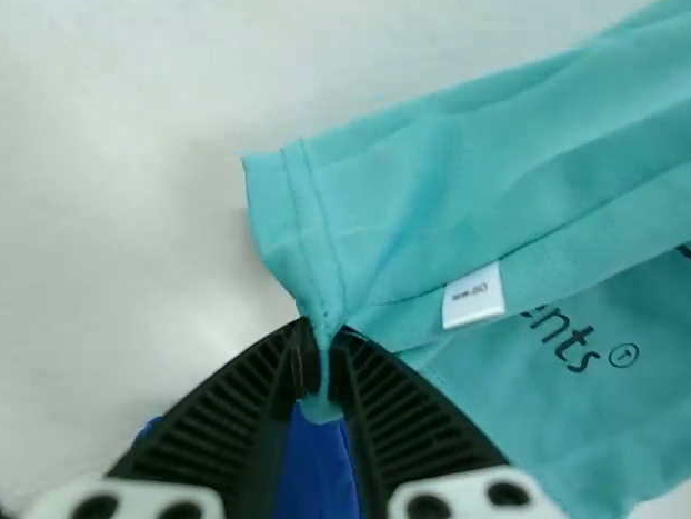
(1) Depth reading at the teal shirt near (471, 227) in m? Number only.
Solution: 0.165
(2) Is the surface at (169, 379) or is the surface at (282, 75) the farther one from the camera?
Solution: surface at (169, 379)
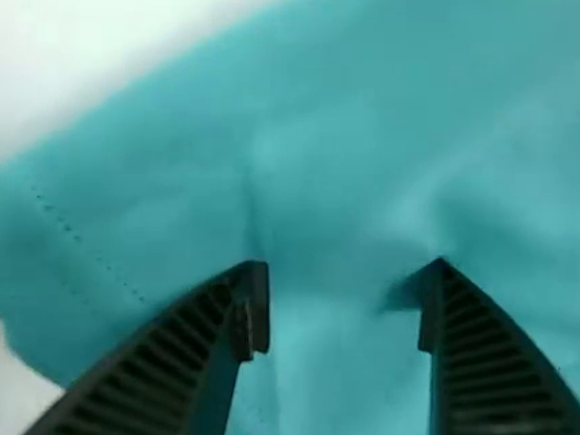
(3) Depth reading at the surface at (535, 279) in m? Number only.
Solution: 0.122
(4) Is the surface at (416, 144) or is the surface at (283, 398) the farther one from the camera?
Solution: surface at (283, 398)
